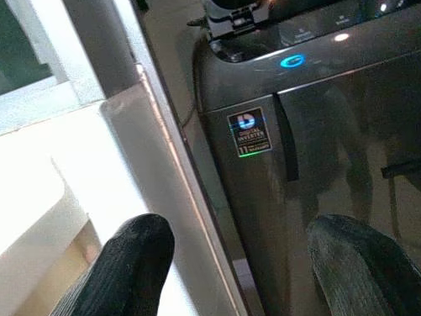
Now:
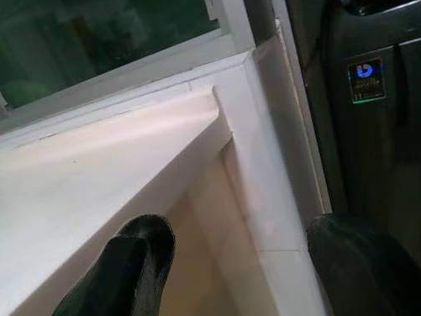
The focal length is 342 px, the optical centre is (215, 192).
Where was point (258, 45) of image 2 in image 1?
[110, 97]
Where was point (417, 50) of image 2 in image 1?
[298, 98]
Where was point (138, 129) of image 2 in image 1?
out of view
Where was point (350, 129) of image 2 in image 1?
[240, 187]
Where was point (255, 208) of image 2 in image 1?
out of view
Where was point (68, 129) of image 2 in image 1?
out of view
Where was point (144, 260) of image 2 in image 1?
on the gripper
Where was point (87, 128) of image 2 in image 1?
out of view
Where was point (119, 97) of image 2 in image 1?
out of view
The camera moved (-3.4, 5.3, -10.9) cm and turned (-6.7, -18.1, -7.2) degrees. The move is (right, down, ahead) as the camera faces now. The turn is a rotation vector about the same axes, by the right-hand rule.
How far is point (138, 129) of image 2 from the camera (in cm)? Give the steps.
In image 1: out of view, so can't triangulate
Depth by eye ≈ 45.2 cm
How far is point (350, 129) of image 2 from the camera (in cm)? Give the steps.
In image 1: (240, 187)
Lens distortion: small
Without the rotation = (240, 187) rotated by (6.7, 18.1, 7.2) degrees = (359, 155)
Disparity in y = 155 - 129 = 26 px
Pixels from centre = 155 - 192 = -37 px
Depth = (focal length × move down - pixels from centre × move ahead) / disparity = (342 × 5.3 - (-37) × (-10.9)) / 26 = (1812.6 - 403.3) / 26 = 1409.3 / 26 = 54.2 cm
